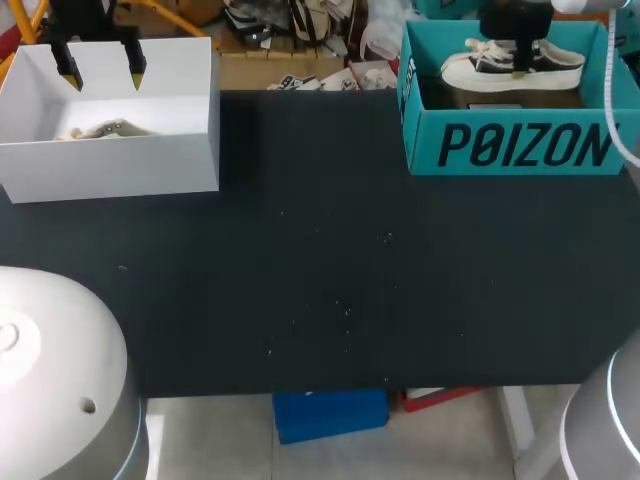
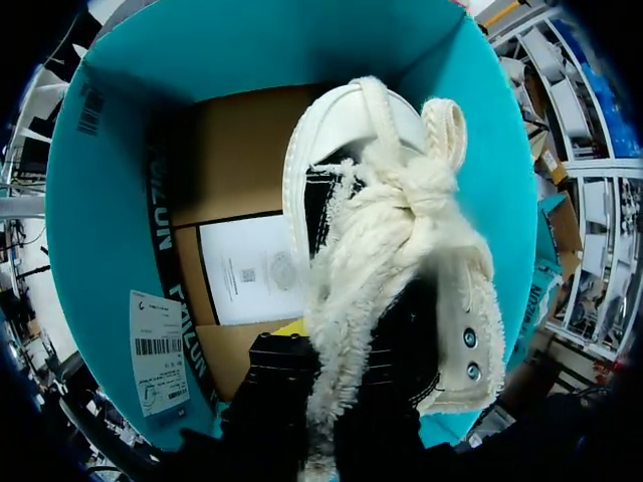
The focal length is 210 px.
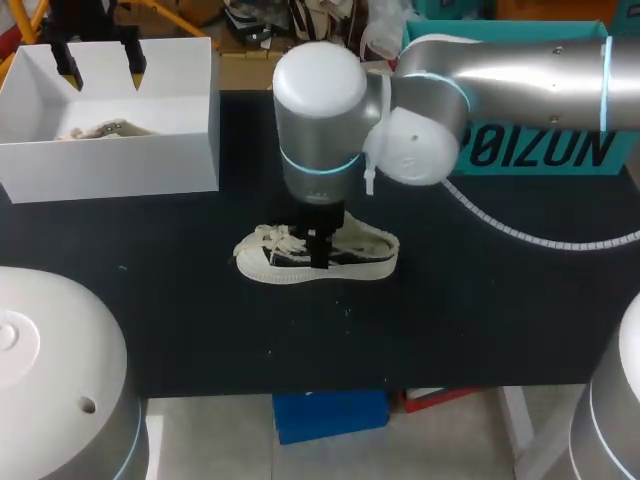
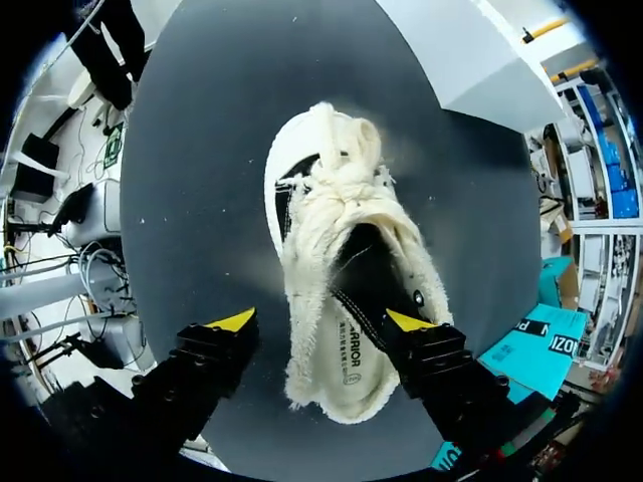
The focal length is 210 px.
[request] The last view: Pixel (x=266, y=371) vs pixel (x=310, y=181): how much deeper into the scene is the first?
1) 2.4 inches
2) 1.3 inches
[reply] 1)
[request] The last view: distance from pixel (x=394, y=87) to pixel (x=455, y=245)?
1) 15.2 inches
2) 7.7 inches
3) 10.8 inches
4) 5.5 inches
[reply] 2)
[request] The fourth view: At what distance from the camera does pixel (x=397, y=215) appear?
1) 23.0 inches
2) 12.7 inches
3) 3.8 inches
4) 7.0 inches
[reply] 3)
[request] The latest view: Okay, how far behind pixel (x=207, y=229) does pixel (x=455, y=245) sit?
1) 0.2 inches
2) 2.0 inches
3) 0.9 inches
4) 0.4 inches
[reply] 2)
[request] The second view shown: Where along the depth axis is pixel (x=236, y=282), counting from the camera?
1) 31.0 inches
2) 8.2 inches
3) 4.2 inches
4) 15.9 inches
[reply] 2)
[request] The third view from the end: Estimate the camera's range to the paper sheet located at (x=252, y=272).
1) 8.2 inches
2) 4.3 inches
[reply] 1)
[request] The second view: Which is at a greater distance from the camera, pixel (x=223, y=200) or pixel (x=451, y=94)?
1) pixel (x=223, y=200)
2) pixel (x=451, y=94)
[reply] 1)
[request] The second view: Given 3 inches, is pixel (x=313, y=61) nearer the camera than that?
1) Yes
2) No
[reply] 2)
